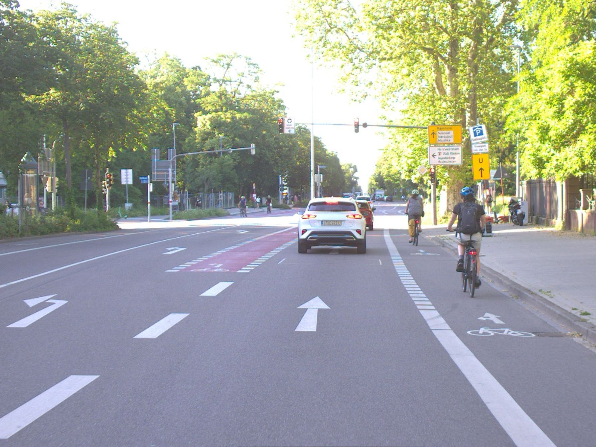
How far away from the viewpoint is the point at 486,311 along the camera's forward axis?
18063 millimetres

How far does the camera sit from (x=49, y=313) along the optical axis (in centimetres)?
1672

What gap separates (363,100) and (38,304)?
54.8m

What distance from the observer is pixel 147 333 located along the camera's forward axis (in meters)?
14.6

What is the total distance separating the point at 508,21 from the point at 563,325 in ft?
173

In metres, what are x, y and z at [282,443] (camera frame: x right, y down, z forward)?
(-0.10, 1.39, 8.11)

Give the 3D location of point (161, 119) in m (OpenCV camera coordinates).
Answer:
(-7.17, -5.45, 67.16)

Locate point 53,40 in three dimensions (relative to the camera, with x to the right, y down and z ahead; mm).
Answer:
(-8514, -6307, 44496)

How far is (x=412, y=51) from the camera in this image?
65.4 meters

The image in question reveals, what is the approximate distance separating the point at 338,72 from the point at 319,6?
444 centimetres

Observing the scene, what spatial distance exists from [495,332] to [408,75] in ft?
198

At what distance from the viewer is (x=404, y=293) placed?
68.9ft

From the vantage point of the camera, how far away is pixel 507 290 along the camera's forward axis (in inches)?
862

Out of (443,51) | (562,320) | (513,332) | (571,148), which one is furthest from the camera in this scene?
(443,51)

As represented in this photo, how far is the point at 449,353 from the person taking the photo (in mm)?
13042

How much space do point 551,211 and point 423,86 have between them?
20650mm

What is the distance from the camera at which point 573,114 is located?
4063 centimetres

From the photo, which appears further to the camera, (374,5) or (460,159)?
(460,159)

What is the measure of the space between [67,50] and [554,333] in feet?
106

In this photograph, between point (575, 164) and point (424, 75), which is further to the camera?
point (424, 75)

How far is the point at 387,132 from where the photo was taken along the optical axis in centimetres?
7359

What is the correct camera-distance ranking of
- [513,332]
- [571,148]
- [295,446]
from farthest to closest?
[571,148] > [513,332] > [295,446]

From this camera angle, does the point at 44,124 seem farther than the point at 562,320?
Yes
